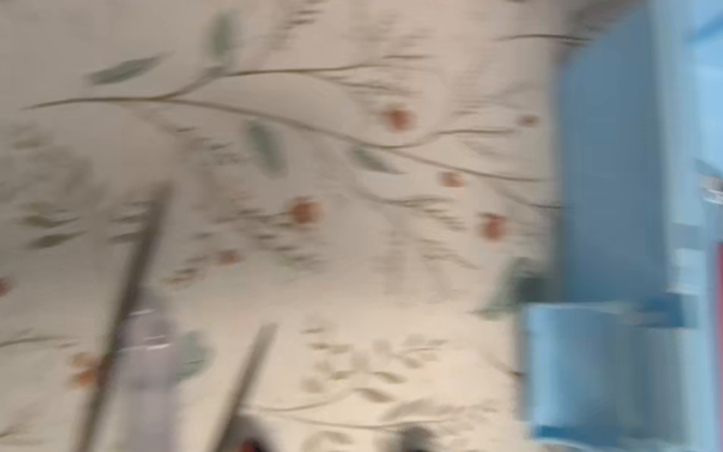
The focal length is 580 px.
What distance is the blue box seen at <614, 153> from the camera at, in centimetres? About 20.9 centimetres
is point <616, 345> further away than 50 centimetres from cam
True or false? False
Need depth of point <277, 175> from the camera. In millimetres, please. About 215 millimetres
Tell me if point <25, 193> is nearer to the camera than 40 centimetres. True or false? True
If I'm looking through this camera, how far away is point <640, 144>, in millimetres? About 194 millimetres
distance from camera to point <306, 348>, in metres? About 0.209 metres
